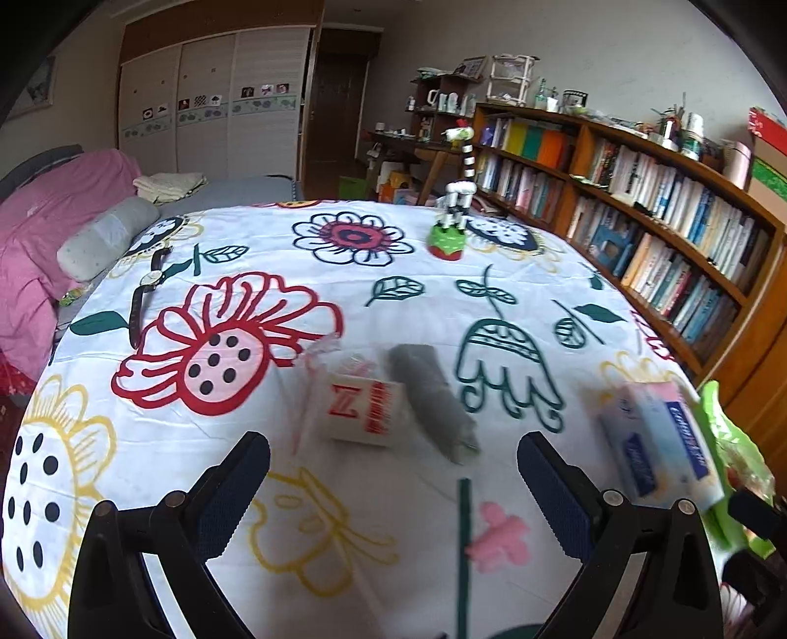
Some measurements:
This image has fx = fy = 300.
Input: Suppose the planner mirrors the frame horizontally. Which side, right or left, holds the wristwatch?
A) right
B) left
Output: A)
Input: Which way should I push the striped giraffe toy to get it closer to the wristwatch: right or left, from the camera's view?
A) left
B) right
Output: A)
